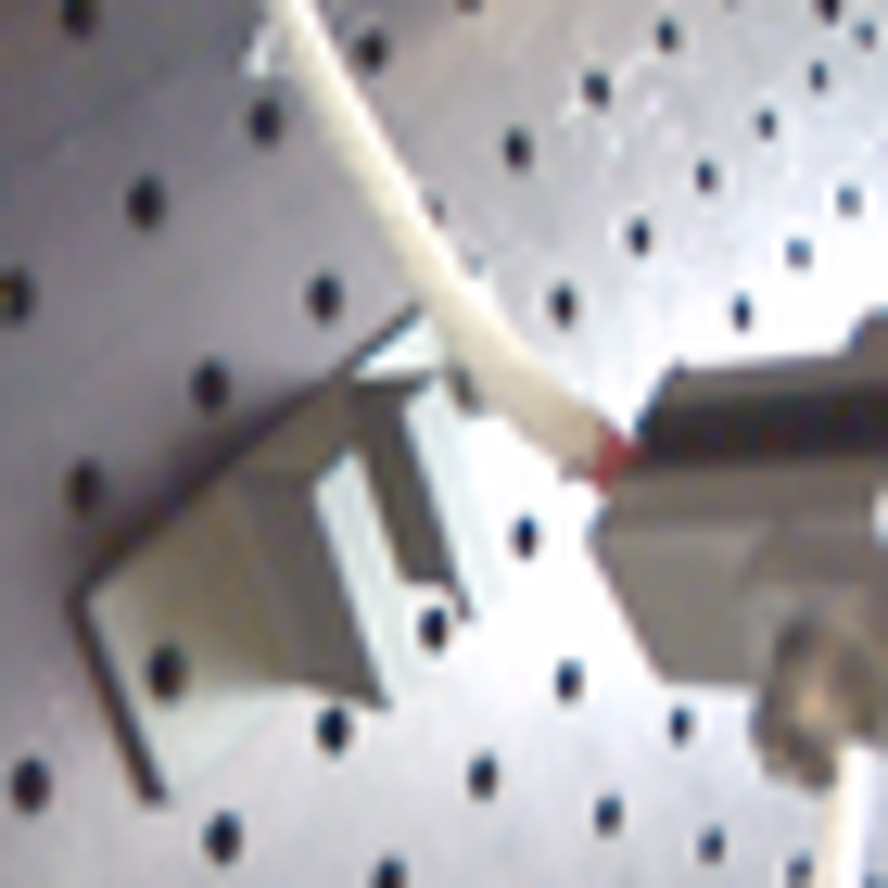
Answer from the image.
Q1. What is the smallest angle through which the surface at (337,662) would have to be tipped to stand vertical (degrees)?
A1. 1 deg

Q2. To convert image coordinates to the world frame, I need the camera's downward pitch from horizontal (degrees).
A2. 51 deg

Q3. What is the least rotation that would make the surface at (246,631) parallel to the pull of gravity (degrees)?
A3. 88 deg

